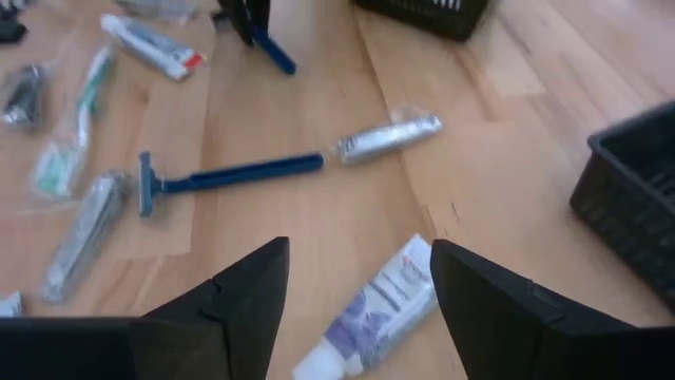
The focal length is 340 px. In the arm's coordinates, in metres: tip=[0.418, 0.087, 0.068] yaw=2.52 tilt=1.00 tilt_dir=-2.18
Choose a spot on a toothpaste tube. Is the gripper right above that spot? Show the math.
Toothpaste tube: pixel (394, 301)
Where the gripper would land: (359, 309)
Offset right in the picture ~ 0.017 m
Offset up in the picture ~ 0.005 m
Picture right, in the arm's axes = (cos(yaw), sin(yaw)) = (cos(2.52), sin(2.52)) = (-0.813, 0.582)
Picture up, in the arm's axes = (-sin(yaw), cos(yaw)) = (-0.582, -0.813)
Move = offset right * picture right + offset up * picture up = 0.017 * (-0.813, 0.582) + 0.005 * (-0.582, -0.813) = (-0.017, 0.006) m
Target = tip + move = (0.418, 0.087) + (-0.017, 0.006) = (0.401, 0.093) m
Distance to move = sqrt((-0.017)**2 + 0.006**2) = 0.018 m
Lined up (within 0.02 m)? 0.018 < 0.02, so yes
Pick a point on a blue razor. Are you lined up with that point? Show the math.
Blue razor: pixel (308, 163)
Where the gripper would land: (359, 309)
Offset right in the picture ~ -0.029 m
Offset up in the picture ~ 0.096 m
Picture right, in the arm's axes = (cos(yaw), sin(yaw)) = (cos(2.52), sin(2.52)) = (-0.813, 0.582)
Picture up, in the arm's axes = (-sin(yaw), cos(yaw)) = (-0.582, -0.813)
Move = offset right * picture right + offset up * picture up = -0.029 * (-0.813, 0.582) + 0.096 * (-0.582, -0.813) = (-0.032, -0.095) m
Target = tip + move = (0.418, 0.087) + (-0.032, -0.095) = (0.386, -0.008) m
Distance to move = sqrt((-0.032)**2 + (-0.095)**2) = 0.100 m
Lined up (within 0.02 m)? 0.100 >= 0.02, so no
